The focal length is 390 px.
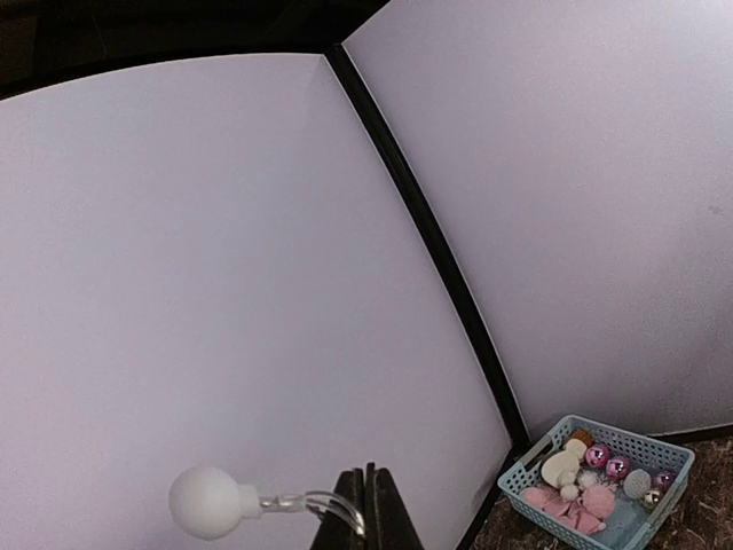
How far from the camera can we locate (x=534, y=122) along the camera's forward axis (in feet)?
1.813

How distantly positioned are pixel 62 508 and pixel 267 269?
0.379m

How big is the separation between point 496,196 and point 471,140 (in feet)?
0.352

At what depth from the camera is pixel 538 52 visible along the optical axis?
1.622ft

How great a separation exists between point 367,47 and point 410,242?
38.8 centimetres

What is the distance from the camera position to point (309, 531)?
1.442ft

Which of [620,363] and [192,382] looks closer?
[192,382]

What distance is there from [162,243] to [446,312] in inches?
20.86

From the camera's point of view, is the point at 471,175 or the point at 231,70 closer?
the point at 231,70

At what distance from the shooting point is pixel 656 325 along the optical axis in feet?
1.779

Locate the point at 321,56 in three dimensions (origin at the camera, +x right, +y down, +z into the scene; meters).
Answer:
(-0.070, -0.430, 0.688)

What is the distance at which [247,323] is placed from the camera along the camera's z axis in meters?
0.465

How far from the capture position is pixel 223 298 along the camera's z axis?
1.486 feet

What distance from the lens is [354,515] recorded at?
2.75 inches

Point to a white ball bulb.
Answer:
(206, 502)

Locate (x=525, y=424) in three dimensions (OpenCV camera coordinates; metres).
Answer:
(0.390, 0.343, 0.810)

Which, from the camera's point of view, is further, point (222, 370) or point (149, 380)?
point (222, 370)

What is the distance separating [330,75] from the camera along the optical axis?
27.17 inches
